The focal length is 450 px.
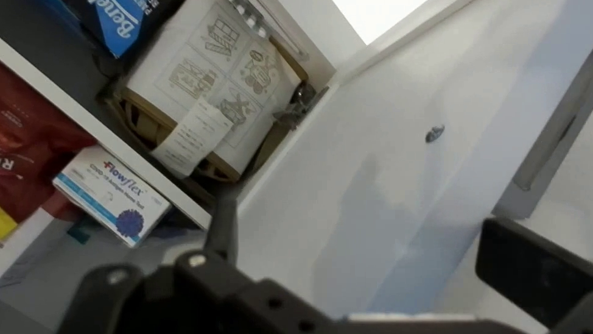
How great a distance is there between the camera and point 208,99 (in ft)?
1.803

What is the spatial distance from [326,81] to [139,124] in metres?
0.246

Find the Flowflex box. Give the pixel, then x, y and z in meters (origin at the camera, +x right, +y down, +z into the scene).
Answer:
(113, 194), at (-0.207, 0.031, 0.494)

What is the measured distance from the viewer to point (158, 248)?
24.13 inches

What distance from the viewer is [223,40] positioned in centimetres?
56.0

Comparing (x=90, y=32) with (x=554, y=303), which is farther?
(x=90, y=32)

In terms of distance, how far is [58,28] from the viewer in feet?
2.070

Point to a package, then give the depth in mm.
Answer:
(225, 69), 560 mm

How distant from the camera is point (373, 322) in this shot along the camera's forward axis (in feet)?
0.317

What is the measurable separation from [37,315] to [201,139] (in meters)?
0.457

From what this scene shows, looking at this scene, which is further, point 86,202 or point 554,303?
point 86,202

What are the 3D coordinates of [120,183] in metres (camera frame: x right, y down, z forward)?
(-0.199, 0.019, 0.495)

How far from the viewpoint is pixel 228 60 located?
0.563 m

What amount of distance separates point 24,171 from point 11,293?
34.2cm

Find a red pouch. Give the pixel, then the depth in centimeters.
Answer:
(0,136), 44.2 centimeters

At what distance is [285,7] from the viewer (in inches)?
20.64

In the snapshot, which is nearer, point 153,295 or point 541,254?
point 153,295

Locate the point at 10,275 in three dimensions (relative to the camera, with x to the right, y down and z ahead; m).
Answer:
(-0.337, 0.128, 0.509)

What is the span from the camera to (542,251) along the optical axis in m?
0.129

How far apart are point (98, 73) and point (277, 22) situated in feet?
0.993
